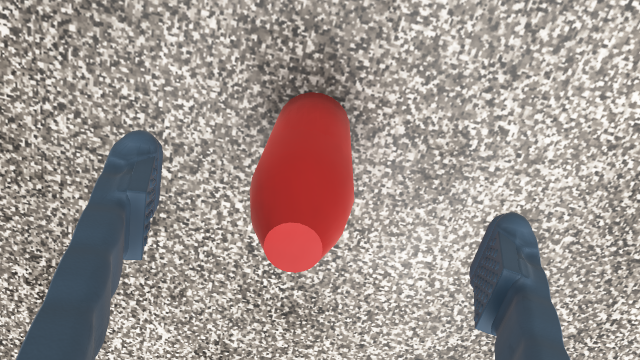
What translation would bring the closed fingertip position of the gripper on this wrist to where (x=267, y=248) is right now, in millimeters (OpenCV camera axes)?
(-19, 13, -23)

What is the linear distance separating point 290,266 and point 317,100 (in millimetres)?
116

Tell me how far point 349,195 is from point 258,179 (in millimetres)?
36

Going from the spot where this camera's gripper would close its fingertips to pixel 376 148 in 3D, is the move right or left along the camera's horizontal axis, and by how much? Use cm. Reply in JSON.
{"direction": "right", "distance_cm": 3.3}

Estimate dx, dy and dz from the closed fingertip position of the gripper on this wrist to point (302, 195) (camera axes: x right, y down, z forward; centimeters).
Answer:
(-0.8, -0.5, -2.0)

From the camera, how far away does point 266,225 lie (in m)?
0.153

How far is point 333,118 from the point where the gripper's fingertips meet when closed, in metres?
0.066

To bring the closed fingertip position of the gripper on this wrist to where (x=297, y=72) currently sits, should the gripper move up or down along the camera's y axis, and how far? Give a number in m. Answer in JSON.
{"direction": "up", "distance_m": 0.072}

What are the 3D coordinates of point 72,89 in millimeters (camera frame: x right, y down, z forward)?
(-146, -53, 267)

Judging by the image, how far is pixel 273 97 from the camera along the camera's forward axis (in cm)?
26.4

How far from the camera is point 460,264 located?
12.08 inches

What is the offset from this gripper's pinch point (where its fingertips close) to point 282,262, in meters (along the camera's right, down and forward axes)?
(-0.014, 0.018, -0.021)

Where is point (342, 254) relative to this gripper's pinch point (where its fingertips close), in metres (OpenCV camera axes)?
(0.014, 0.040, 0.131)

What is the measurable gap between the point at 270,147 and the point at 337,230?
52mm

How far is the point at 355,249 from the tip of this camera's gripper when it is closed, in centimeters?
13.6

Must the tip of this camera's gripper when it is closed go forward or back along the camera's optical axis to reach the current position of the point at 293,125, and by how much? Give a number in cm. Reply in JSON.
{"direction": "forward", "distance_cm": 3.1}

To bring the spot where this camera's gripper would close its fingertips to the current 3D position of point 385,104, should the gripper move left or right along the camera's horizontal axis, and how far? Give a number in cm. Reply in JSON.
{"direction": "right", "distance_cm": 3.7}

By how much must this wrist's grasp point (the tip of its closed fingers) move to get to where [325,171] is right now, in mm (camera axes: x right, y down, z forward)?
(1, -14, -6)

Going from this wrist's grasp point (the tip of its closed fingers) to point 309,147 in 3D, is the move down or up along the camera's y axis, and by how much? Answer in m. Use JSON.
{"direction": "up", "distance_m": 0.024}

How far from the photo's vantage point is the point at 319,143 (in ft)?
0.612
